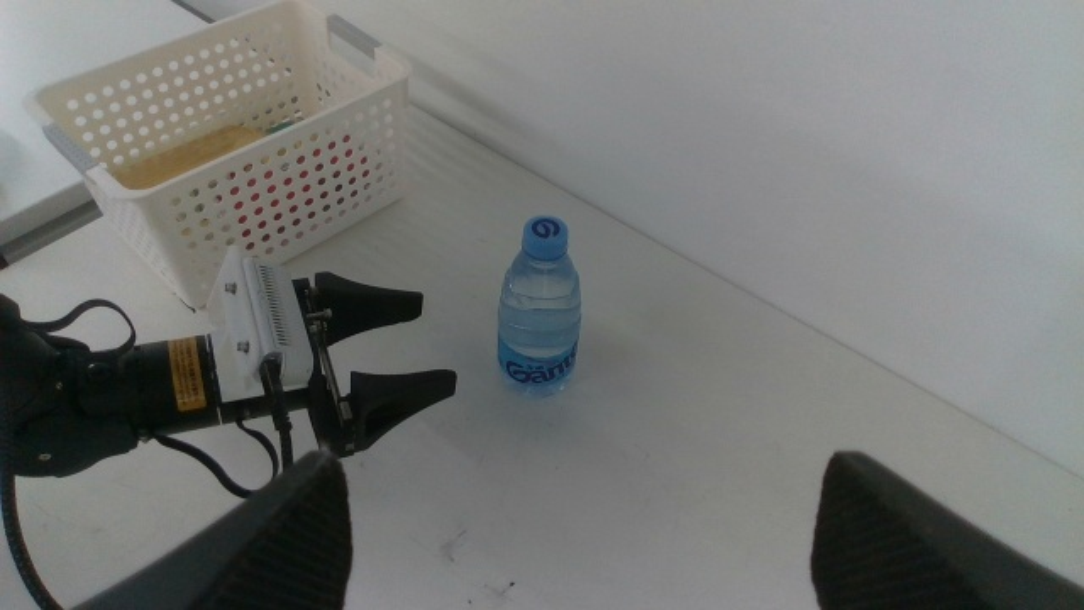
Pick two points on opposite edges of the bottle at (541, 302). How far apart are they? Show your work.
Physical size ≈ 6.0 cm
Edges: (500, 302), (581, 302)
Size in the image = 581 - 500 = 81 px
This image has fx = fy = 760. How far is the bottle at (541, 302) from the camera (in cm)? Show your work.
Distance from the camera = focal length × physical size / size in the image = 760 × 6.0 / 81 = 56.3 cm
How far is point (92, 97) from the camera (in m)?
0.66
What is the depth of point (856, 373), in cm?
66.8
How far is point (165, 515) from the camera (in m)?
0.53
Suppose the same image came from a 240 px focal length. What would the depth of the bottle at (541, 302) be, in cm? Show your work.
Distance from the camera = focal length × physical size / size in the image = 240 × 6.0 / 81 = 17.8 cm
